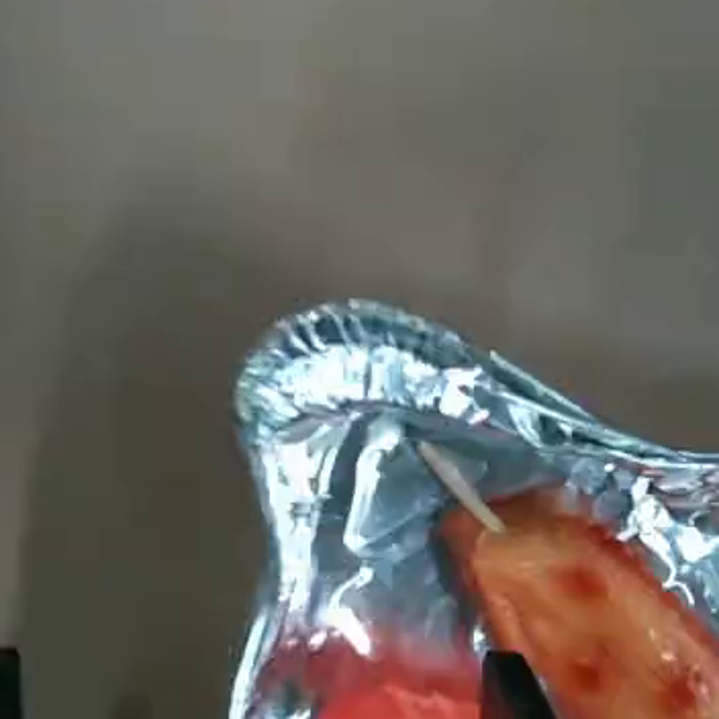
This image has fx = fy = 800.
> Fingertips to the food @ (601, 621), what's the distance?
It measures 66 millimetres.
